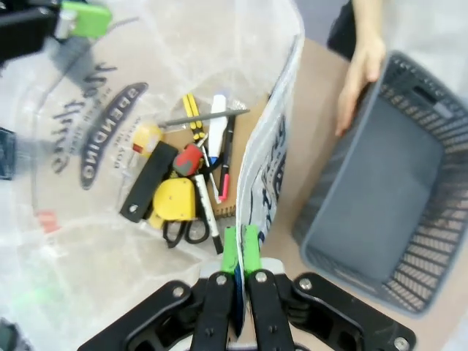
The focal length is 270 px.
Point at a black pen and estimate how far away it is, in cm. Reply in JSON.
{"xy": [231, 120], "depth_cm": 35.3}
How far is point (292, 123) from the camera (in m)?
0.42
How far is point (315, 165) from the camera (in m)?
0.41
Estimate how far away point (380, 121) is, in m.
0.41
